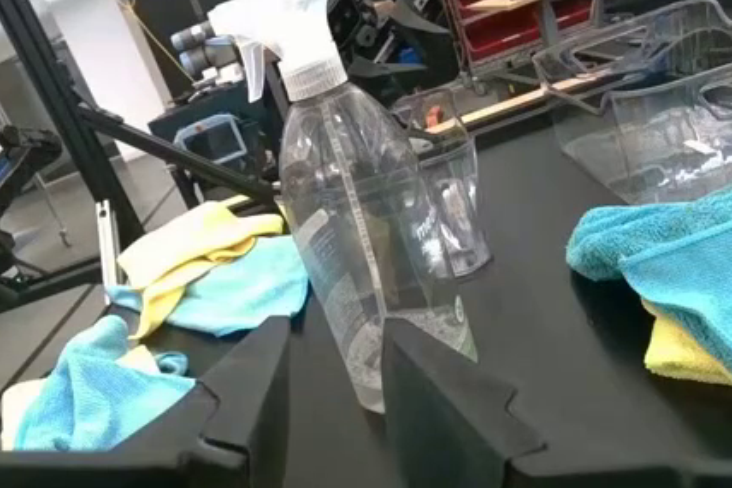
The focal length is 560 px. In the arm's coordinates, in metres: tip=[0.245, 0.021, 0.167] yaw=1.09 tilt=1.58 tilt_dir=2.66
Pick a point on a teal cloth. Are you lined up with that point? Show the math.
Teal cloth: pixel (724, 255)
Spot straight below the gripper: below the image
Error right in the image: about 0.175 m
Error up in the image: about 0.164 m
Image right, in the arm's axes = (cos(yaw), sin(yaw)) = (cos(1.09), sin(1.09)) = (0.462, 0.887)
Image up, in the arm's axes = (-sin(yaw), cos(yaw)) = (-0.887, 0.462)
Move = error right * image right + error up * image up = 0.175 * (0.462, 0.887) + 0.164 * (-0.887, 0.462) = (-0.065, 0.231) m
New position = tip + move = (0.245, 0.021) + (-0.065, 0.231) = (0.180, 0.252) m
Length of the move = sqrt((-0.065)^2 + 0.231^2) = 0.240 m
Lined up (within 0.02 m)? 0.240 >= 0.02, so no
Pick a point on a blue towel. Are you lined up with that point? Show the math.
Blue towel: pixel (101, 399)
Spot straight below the gripper: below the image
Error right in the image: about -0.179 m
Error up in the image: about 0.193 m
Image right, in the arm's axes = (cos(yaw), sin(yaw)) = (cos(1.09), sin(1.09)) = (0.462, 0.887)
Image up, in the arm's axes = (-sin(yaw), cos(yaw)) = (-0.887, 0.462)
Move = error right * image right + error up * image up = -0.179 * (0.462, 0.887) + 0.193 * (-0.887, 0.462) = (-0.254, -0.070) m
New position = tip + move = (0.245, 0.021) + (-0.254, -0.070) = (-0.009, -0.049) m
Length of the move = sqrt((-0.254)^2 + (-0.070)^2) = 0.263 m
Lined up (within 0.02 m)? 0.263 >= 0.02, so no
